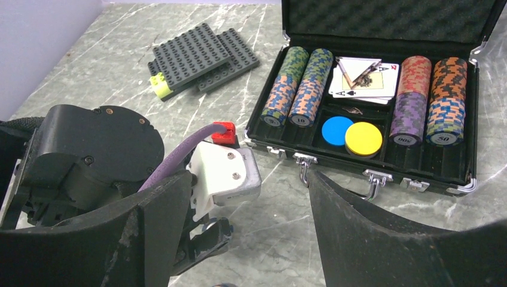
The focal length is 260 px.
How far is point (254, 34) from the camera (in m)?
0.562
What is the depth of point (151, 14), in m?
0.708
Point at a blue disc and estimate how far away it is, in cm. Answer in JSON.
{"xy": [336, 125], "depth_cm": 39.6}
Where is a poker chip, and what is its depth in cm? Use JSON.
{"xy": [310, 91], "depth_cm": 39.6}
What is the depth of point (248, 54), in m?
0.513
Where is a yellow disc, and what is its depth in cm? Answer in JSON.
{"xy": [363, 136], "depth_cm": 36.8}
